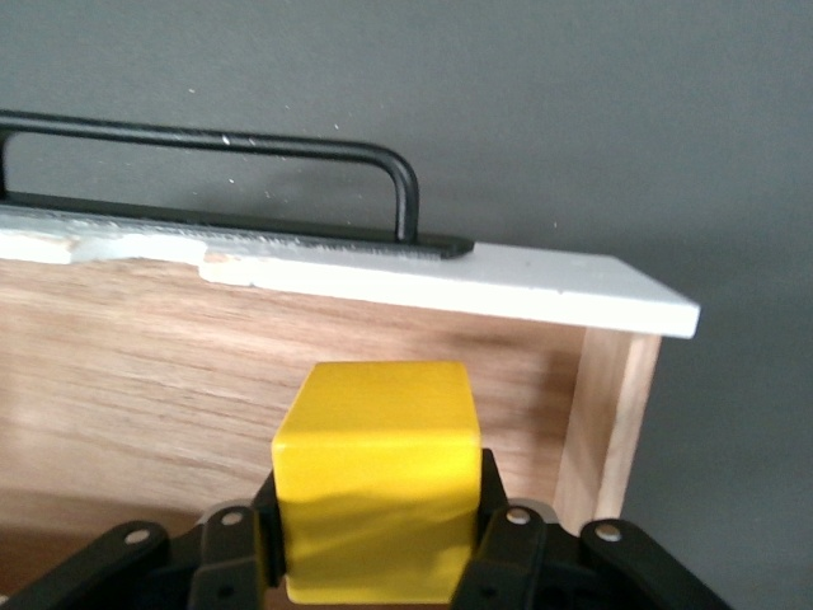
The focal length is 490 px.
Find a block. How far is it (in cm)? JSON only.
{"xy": [376, 444], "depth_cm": 11.4}
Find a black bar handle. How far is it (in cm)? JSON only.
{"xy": [241, 142], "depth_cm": 15.9}
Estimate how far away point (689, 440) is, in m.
0.346
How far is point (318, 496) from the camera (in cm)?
11.6
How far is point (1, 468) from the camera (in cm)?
24.6
